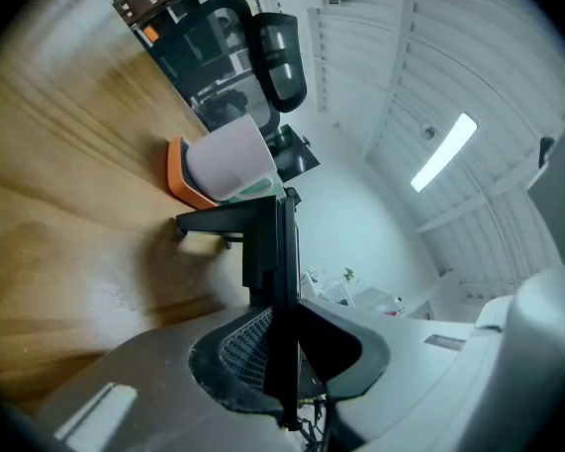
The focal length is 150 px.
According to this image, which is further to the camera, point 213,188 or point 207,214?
point 213,188

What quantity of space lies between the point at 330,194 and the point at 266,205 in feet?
7.767

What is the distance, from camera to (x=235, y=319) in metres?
0.071

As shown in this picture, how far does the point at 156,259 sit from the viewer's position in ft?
0.270

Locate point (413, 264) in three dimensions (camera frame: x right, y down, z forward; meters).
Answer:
(2.012, 0.617, 1.869)

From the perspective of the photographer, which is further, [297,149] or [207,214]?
[297,149]

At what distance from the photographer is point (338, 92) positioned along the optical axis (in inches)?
83.34

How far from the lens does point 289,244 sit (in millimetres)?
102

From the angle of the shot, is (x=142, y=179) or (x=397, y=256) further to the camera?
(x=397, y=256)

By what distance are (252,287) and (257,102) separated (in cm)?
55.9

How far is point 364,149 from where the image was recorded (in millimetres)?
2303

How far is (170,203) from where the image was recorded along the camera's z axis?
11.7cm

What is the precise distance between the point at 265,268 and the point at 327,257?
82.68 inches

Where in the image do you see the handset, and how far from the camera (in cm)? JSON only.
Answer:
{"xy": [283, 260], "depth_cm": 10.0}

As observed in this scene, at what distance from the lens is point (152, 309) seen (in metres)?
0.063

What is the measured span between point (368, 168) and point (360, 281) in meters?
1.907

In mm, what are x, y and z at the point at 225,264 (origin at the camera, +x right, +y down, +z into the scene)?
(-67, 46, 167)

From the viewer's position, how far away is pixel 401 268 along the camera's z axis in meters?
1.882
